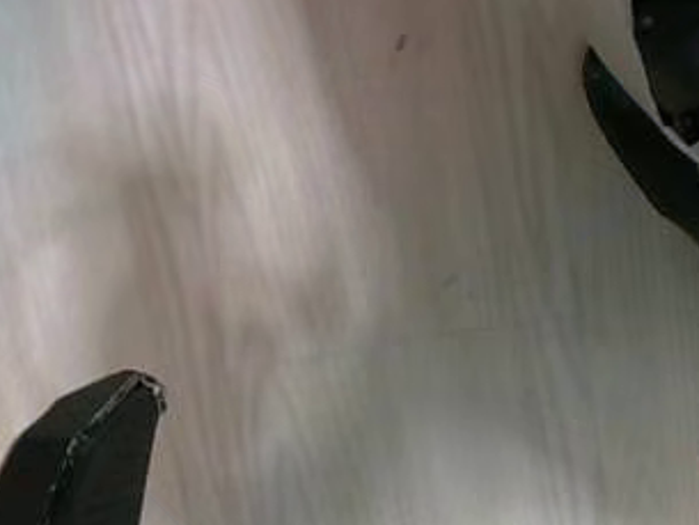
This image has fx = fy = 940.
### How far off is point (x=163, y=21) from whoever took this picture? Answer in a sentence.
The distance from the camera to point (x=163, y=21) is 45.1 cm.

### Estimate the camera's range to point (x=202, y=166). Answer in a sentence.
The range from the camera to point (x=202, y=166) is 45.4 cm.

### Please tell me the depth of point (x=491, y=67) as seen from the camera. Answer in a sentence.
The camera's distance to point (x=491, y=67) comes out to 44.4 cm.

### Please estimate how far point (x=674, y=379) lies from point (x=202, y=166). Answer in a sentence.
Measured in 3D, the distance from point (x=674, y=379) to point (x=202, y=166) is 25.0 cm.

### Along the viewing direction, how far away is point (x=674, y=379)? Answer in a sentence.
The camera depth at point (x=674, y=379) is 44.7 cm.

